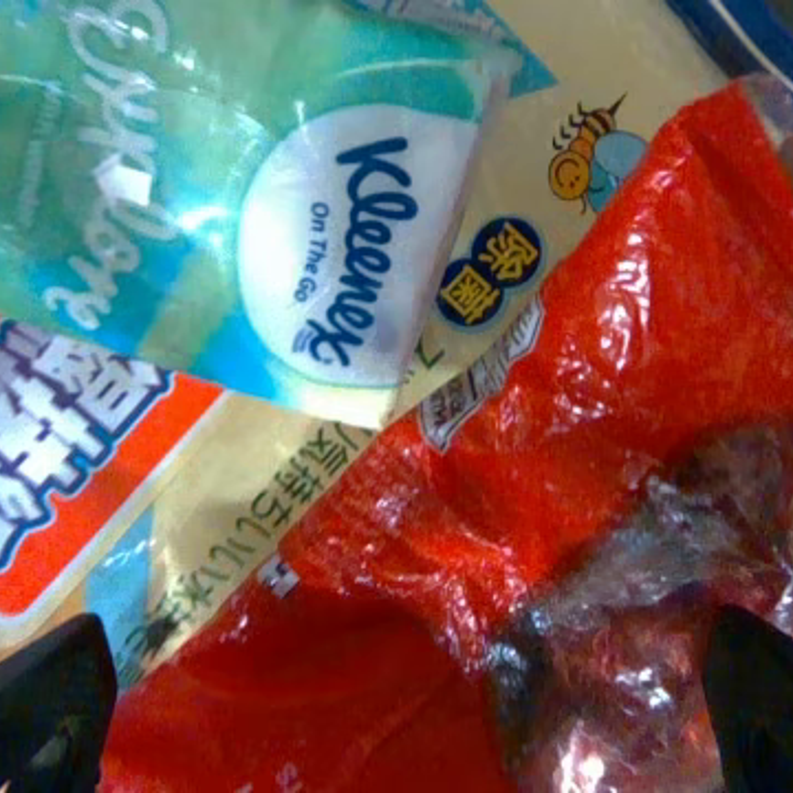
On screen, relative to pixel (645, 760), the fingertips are higher.
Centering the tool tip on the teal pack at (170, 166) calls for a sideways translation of 31 mm to the left.
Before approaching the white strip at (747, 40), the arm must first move 59 mm to the right and 74 mm up.
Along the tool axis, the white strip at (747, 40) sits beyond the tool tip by 68 mm.
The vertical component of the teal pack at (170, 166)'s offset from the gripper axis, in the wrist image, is 58 mm up.
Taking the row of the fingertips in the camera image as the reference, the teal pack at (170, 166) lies above it.
